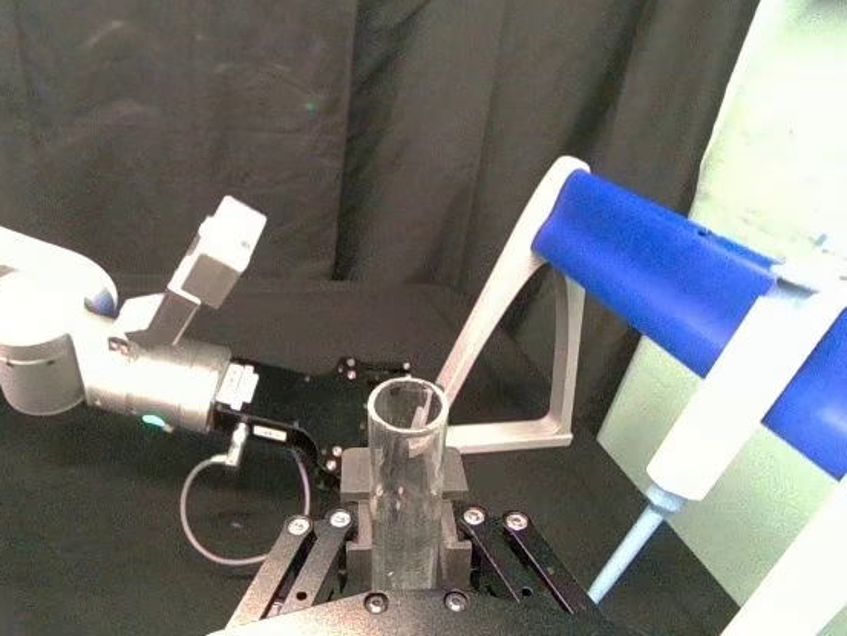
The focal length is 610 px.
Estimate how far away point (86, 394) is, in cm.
37.7
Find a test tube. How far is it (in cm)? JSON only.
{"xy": [406, 406], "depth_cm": 16.3}
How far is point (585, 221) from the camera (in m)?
0.432
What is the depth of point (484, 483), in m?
0.532
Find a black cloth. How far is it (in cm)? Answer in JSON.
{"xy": [17, 524], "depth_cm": 41.6}
